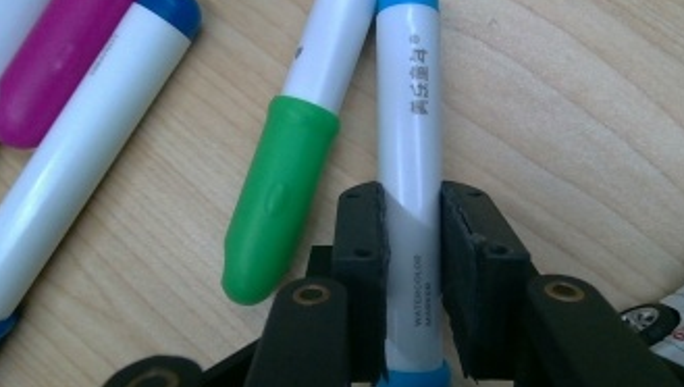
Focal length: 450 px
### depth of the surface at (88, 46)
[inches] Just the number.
4.3

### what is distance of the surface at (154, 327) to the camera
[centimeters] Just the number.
11.6

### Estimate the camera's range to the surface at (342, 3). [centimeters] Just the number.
10.5

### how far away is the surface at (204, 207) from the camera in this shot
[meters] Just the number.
0.117

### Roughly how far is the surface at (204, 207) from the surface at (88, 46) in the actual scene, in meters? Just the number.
0.046

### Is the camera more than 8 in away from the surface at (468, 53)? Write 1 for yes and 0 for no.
0

